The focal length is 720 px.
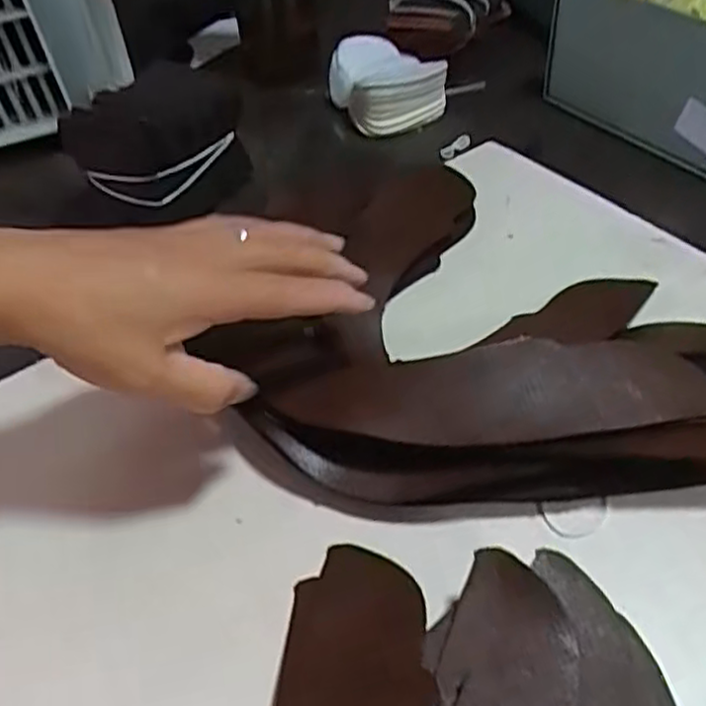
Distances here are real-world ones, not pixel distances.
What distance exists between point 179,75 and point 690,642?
1.734ft

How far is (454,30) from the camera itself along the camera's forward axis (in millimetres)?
751

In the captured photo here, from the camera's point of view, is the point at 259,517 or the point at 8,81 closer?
the point at 259,517

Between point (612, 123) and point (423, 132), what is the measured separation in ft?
0.548

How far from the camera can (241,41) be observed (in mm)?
852

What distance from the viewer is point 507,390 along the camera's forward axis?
0.345m

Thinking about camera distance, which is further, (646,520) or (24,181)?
(24,181)

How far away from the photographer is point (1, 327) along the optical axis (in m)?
0.282

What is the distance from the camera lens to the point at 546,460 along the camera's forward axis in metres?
0.328

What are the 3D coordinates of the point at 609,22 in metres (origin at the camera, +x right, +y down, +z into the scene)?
(0.216, -0.278, 0.600)

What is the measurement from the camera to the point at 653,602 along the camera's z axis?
1.035ft

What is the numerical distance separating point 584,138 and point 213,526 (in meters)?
0.487

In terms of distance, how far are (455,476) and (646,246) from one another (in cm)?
24.9

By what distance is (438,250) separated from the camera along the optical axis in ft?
1.596

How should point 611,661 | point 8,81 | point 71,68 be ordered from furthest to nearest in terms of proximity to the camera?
point 71,68 → point 8,81 → point 611,661

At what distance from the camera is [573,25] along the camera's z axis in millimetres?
629

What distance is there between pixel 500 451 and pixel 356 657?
10.9 centimetres

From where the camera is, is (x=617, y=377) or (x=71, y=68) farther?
(x=71, y=68)

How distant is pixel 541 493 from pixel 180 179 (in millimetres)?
332

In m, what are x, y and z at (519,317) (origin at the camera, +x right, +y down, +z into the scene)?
(0.100, -0.021, 0.430)

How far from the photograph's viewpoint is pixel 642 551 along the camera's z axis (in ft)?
1.089

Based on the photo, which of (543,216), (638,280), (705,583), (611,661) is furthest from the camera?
(543,216)

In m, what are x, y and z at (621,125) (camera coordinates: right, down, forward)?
(0.236, -0.201, 0.629)
